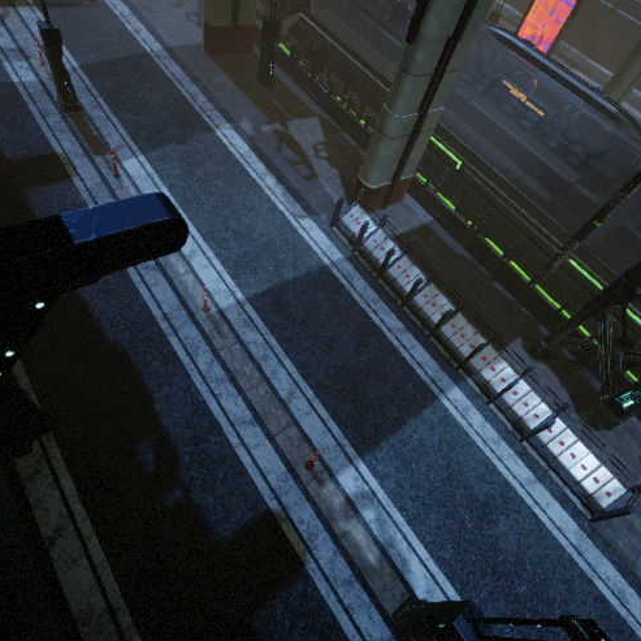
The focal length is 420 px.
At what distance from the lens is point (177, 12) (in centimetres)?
1946

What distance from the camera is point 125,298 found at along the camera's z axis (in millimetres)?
10619

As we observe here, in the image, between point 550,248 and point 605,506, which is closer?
point 605,506

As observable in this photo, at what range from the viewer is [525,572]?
29.4 ft

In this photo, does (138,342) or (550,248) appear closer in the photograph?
(138,342)

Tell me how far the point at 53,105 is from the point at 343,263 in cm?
1101

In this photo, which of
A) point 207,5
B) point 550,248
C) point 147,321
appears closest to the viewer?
point 147,321

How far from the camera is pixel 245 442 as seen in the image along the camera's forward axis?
927cm

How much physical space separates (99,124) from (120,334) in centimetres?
834

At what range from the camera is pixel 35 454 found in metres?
8.36

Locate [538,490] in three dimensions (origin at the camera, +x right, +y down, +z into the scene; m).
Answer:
(5.36, 4.16, 10.05)

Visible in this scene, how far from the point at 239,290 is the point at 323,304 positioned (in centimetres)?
233

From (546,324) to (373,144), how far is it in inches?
311

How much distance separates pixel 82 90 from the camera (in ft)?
48.5

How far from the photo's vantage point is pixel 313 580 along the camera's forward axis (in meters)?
8.11

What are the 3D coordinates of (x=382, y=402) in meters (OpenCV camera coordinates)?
(1.59, 2.06, 10.50)

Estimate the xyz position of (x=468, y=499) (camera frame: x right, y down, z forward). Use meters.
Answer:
(3.44, 4.14, 9.58)

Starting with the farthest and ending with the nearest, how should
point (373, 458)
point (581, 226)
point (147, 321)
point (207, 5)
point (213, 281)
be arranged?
point (207, 5), point (581, 226), point (213, 281), point (147, 321), point (373, 458)

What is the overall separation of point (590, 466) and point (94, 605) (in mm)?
10874

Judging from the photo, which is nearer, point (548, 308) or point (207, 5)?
point (548, 308)

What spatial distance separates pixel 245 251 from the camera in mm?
12281

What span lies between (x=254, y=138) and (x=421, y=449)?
12243 mm

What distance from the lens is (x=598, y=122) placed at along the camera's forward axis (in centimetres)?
2095
